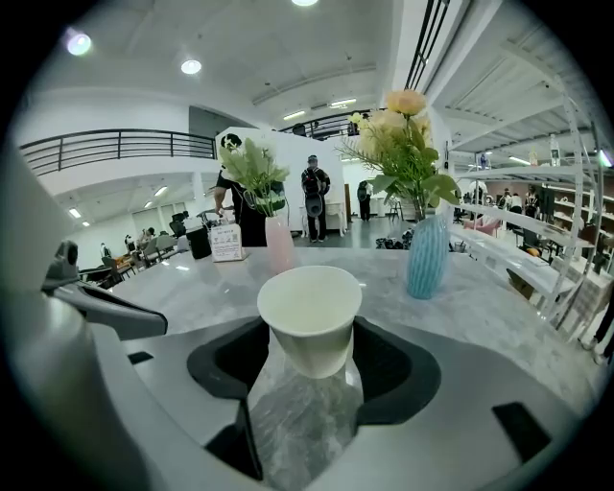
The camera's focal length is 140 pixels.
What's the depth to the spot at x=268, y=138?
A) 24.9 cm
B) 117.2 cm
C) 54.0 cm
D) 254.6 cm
A
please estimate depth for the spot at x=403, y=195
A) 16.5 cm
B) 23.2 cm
A
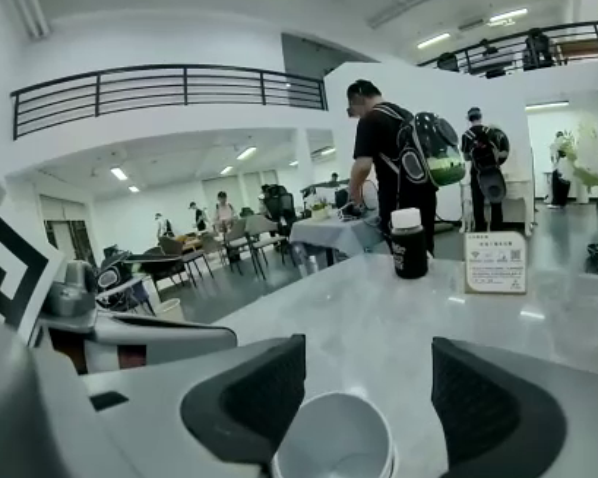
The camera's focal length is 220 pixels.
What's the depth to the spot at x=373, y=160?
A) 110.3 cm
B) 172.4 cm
A
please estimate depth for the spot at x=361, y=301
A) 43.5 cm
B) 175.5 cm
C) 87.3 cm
A
